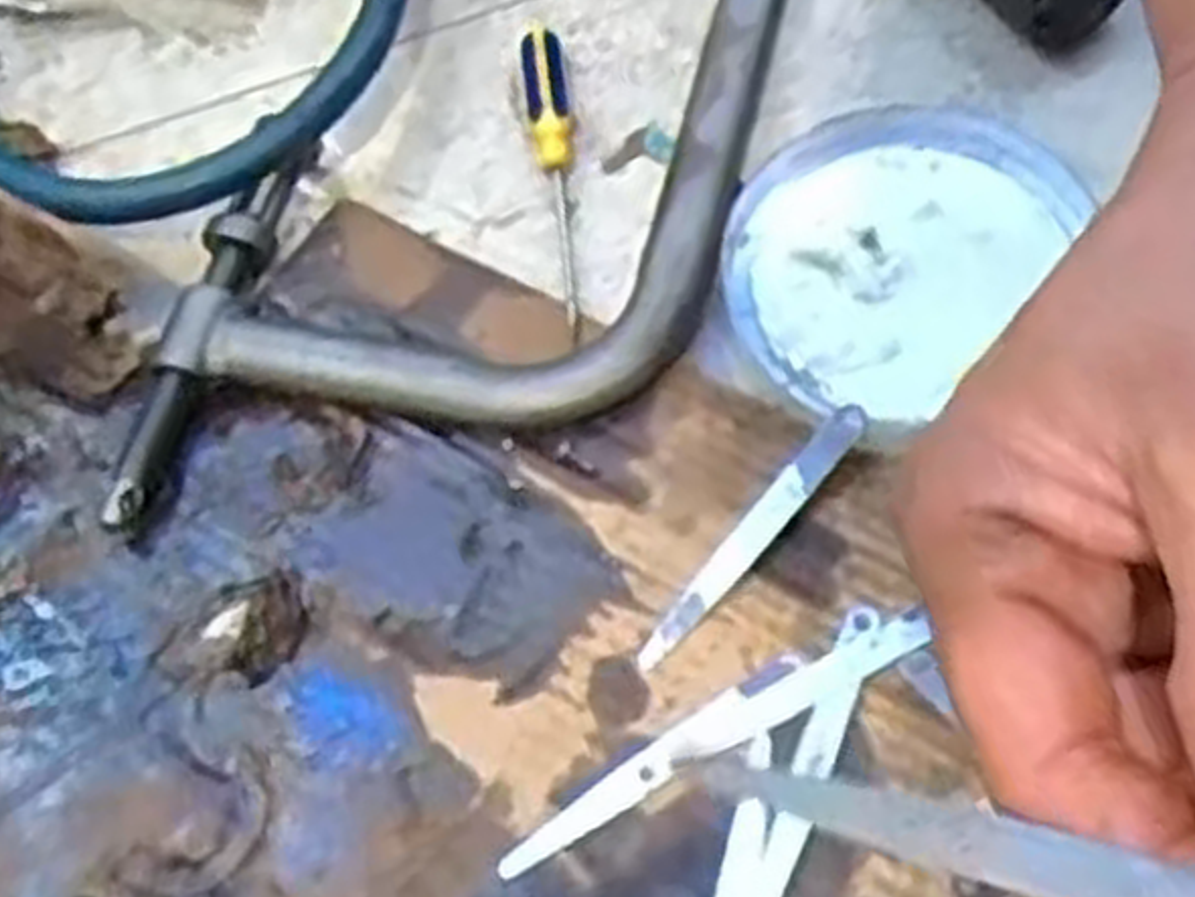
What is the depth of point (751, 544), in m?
0.469
